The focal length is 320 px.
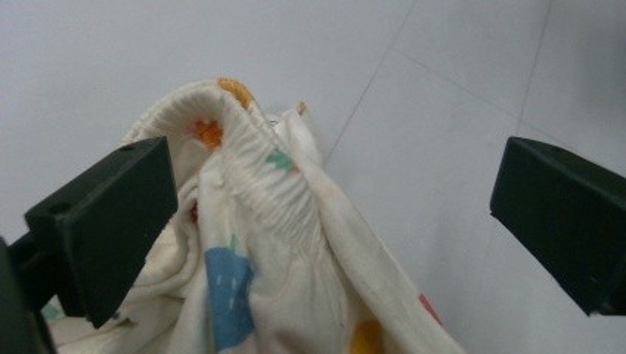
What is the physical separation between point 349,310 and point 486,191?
0.111m

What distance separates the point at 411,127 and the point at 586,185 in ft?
0.389

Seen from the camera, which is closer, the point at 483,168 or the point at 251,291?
the point at 251,291

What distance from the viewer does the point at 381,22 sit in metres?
0.206

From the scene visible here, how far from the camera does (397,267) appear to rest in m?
0.108

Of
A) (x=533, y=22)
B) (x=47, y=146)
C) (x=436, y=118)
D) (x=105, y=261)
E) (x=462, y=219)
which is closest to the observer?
(x=105, y=261)

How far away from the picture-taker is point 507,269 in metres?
0.157

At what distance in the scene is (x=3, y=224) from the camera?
0.404ft

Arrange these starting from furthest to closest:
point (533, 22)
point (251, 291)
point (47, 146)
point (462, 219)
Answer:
1. point (533, 22)
2. point (462, 219)
3. point (47, 146)
4. point (251, 291)

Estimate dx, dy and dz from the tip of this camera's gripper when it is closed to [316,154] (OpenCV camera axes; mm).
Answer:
(-3, -5, 27)

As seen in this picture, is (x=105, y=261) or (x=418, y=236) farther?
(x=418, y=236)

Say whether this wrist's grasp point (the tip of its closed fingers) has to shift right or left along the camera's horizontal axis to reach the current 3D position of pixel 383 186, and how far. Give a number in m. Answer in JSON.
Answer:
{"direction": "right", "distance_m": 0.030}

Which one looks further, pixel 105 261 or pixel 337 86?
pixel 337 86

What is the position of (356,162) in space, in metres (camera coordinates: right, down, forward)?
(0.022, -0.007, 0.163)

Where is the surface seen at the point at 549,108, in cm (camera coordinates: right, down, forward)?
(15.4, -4.5, 20.6)

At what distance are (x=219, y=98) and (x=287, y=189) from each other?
38 millimetres

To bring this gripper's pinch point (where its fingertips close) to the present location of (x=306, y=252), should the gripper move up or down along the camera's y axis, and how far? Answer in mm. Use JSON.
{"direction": "down", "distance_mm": 28}

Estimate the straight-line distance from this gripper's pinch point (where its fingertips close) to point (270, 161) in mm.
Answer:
20

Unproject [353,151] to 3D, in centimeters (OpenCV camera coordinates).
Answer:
(2.1, -1.3, 16.5)

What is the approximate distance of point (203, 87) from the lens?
107 millimetres

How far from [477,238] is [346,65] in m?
0.117

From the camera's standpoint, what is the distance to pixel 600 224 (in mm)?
61

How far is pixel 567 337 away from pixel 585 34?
22.5cm

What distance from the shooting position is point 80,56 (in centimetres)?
15.7

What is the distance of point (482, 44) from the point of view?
0.710 ft

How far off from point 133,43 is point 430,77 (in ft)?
0.550

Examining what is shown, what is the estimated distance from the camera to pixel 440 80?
197mm
